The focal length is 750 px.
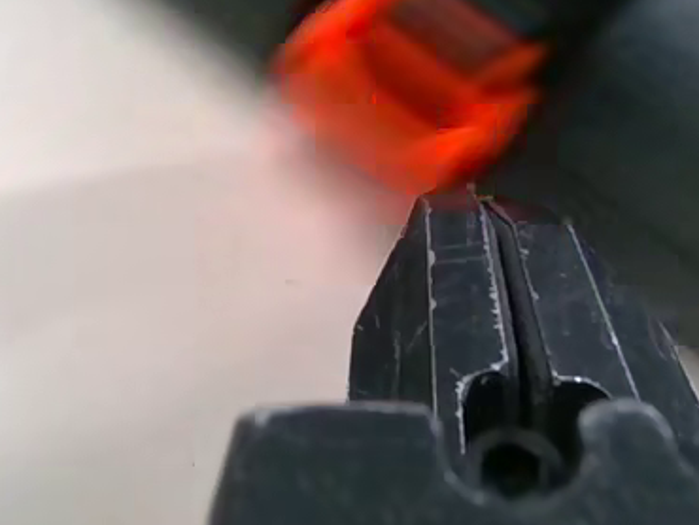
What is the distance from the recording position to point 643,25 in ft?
0.34

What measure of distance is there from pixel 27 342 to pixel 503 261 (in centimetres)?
7.5

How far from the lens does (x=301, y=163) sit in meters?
0.14

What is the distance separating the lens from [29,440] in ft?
0.37

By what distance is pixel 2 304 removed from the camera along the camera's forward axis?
0.12 meters

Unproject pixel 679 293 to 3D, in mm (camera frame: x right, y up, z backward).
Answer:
(58, -6, -126)

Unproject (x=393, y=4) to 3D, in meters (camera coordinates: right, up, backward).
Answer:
(0.007, 0.039, -0.109)

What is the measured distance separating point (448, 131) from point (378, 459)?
0.06 m

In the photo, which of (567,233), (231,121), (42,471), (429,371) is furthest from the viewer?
(231,121)

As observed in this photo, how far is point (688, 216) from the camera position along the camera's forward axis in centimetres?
11.4

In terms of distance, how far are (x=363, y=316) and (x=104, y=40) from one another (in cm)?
8.7

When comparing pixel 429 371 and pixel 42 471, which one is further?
pixel 42 471

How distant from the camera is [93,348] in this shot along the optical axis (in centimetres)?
11.8

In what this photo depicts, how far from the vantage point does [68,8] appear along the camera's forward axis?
0.449 ft

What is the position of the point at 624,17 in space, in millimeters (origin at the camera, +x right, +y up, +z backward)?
(41, 36, -105)

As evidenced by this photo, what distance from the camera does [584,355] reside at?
6.4 cm

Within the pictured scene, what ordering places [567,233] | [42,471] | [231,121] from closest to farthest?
[567,233] → [42,471] → [231,121]

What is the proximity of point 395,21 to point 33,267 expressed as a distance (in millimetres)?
67

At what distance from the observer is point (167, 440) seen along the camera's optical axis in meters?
0.12

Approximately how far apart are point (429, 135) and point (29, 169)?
65 mm

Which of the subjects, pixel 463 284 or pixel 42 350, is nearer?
pixel 463 284
